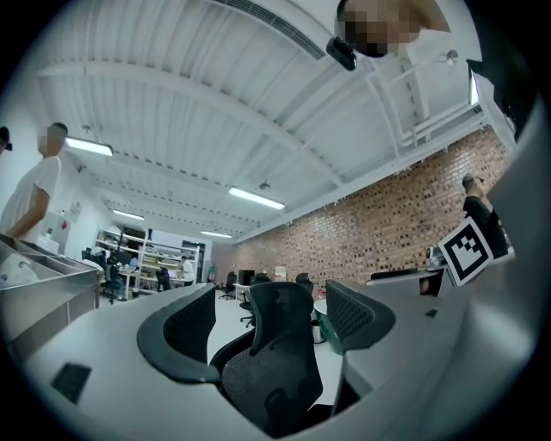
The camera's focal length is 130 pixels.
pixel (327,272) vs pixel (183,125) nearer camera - Pixel (183,125)
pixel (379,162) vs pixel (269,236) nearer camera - Pixel (379,162)
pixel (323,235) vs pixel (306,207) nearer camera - Pixel (323,235)
